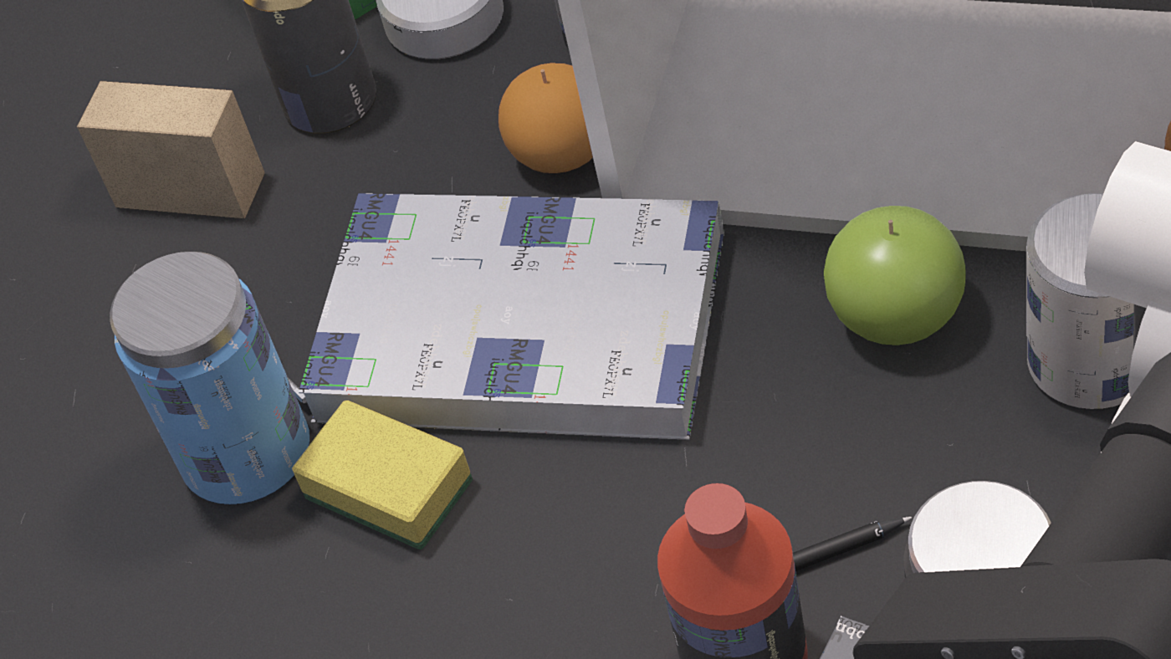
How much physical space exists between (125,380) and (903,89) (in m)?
0.530

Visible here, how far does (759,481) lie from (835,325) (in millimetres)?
120

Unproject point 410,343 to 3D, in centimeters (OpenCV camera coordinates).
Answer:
(-10.6, 0.8, 133.6)

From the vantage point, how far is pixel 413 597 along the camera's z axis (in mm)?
1259

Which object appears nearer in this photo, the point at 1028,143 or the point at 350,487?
the point at 350,487

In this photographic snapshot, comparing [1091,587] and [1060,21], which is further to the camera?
[1060,21]

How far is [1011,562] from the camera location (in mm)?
1088

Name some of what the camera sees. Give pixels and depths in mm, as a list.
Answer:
- jar [209,376]: 1223 mm
- pen [845,542]: 1225 mm

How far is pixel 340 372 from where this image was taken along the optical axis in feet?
4.364

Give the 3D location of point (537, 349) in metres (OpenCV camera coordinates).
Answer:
(-0.029, 0.012, 1.317)

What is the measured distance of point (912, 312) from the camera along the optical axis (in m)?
1.267

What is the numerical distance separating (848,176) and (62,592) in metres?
0.542

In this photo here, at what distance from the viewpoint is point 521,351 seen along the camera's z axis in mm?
1318

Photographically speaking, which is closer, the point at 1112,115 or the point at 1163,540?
the point at 1163,540

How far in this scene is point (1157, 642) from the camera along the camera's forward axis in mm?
708

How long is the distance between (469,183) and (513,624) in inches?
13.44

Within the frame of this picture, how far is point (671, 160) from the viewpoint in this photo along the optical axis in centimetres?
142.0

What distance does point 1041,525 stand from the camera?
1.098 meters
